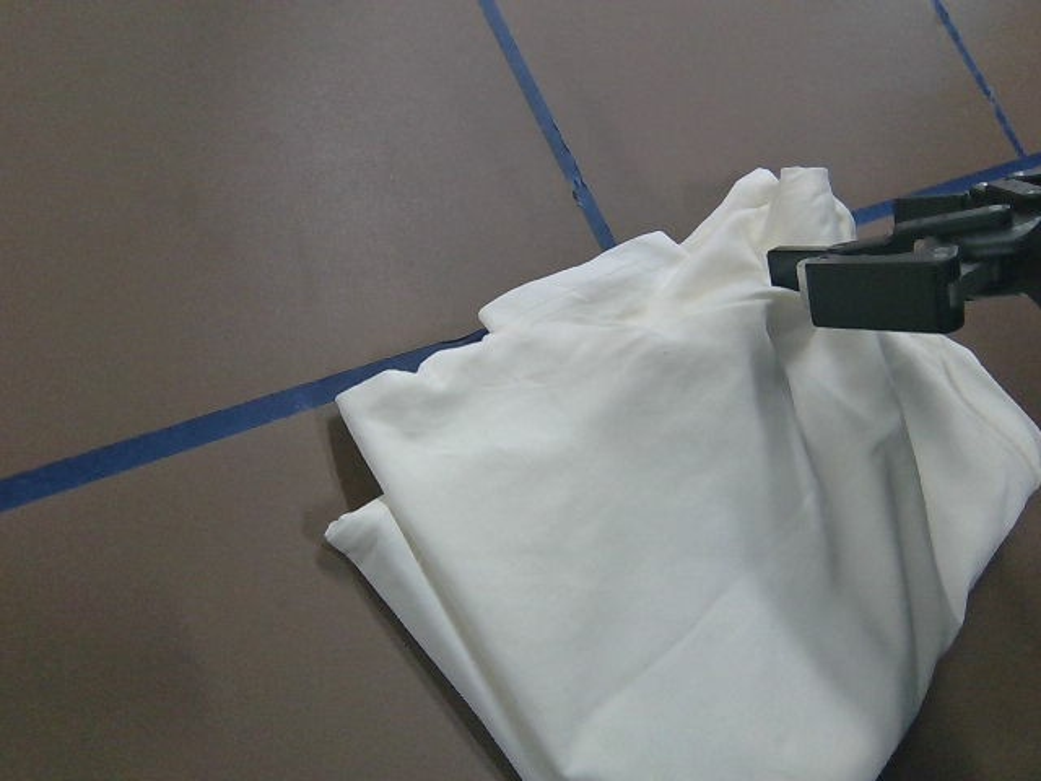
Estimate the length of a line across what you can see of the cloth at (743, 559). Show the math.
Actual size ≈ 25.8 cm
Edges: (522, 287), (895, 745)
Apparent size = √((895 − 522)² + (745 − 287)²) = 591 px
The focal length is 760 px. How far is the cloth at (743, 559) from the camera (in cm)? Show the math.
Distance from the camera = focal length × actual size / apparent size = 760 × 25.8 / 591 = 33.2 cm
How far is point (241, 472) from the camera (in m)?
0.268
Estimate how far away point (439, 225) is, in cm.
33.3
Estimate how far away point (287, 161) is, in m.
0.312
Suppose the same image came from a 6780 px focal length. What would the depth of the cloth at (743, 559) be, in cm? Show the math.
Distance from the camera = focal length × actual size / apparent size = 6780 × 25.8 / 591 = 296.0 cm
